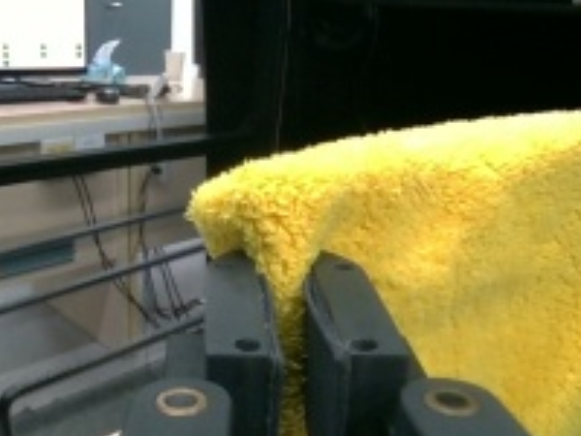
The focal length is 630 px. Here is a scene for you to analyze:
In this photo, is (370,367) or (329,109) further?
(329,109)

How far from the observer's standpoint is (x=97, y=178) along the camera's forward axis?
157.5 centimetres

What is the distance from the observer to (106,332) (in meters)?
1.840

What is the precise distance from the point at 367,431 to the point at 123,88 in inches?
71.70

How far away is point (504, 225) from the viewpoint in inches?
6.12

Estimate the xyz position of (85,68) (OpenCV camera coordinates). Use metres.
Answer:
(-0.593, -0.431, 1.797)

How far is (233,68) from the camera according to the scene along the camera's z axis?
1447 millimetres

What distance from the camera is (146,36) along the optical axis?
196.16 inches

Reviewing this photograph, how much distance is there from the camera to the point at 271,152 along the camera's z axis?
1522 millimetres

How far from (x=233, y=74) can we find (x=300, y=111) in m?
0.187

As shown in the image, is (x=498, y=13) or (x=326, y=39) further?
(x=326, y=39)

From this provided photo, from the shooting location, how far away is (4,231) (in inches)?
56.22

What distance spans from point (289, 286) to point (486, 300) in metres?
0.076

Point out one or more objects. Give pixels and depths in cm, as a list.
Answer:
- towel (486, 254): 15.3 cm

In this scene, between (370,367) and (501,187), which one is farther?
(501,187)

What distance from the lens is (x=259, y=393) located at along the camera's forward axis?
7.8 cm

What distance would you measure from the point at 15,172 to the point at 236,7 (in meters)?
0.617

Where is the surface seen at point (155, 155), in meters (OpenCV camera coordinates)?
(-0.285, -0.130, 1.308)
